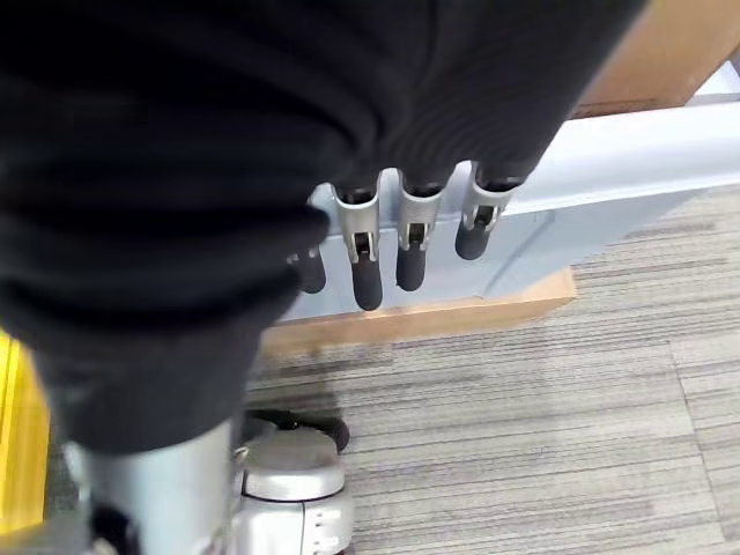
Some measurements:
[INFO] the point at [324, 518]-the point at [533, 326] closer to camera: the point at [324, 518]
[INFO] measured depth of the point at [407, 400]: 52.6cm
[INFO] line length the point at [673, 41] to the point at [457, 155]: 10.0cm
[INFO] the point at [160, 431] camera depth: 6.7cm
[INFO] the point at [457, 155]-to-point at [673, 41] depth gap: 3.3cm
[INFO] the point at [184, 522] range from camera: 10.2cm
